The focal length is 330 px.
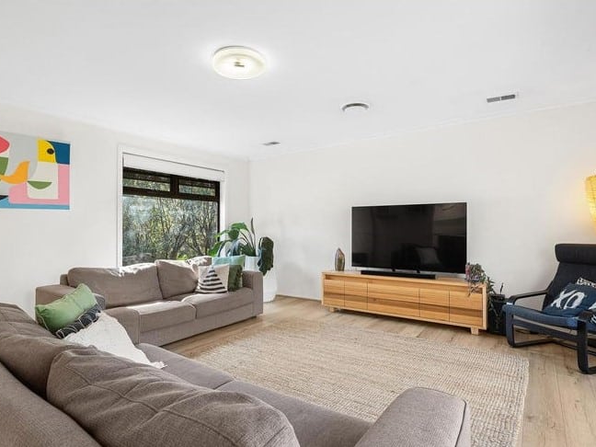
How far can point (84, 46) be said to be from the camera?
2.33 meters

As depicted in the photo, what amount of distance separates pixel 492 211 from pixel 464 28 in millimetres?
2414

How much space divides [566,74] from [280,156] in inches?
152

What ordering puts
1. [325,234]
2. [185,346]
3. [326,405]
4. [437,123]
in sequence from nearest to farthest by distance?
[326,405]
[185,346]
[437,123]
[325,234]

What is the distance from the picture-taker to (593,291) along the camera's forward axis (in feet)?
9.85

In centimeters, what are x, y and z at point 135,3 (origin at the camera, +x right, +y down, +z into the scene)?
(-94, -128, 191)

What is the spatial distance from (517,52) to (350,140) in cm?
256

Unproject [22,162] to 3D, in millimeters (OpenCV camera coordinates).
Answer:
(-2817, -625, 3354)

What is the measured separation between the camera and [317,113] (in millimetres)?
3774

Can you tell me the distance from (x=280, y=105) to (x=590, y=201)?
124 inches

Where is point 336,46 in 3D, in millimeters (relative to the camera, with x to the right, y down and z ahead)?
(270, -1264, 2382)

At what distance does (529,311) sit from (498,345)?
498 millimetres

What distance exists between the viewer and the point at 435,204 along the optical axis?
4053 mm

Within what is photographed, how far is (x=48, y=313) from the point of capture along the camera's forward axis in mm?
1571

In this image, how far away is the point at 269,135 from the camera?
15.2ft

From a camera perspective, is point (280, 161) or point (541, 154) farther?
point (280, 161)

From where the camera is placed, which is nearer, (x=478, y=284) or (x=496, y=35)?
(x=496, y=35)

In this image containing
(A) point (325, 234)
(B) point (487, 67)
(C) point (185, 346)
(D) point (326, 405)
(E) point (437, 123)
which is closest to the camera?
(D) point (326, 405)

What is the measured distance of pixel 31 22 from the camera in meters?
2.07

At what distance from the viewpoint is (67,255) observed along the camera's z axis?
3.71 metres

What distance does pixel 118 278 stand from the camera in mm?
3423

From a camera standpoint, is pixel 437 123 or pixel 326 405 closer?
pixel 326 405

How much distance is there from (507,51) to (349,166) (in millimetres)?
2676
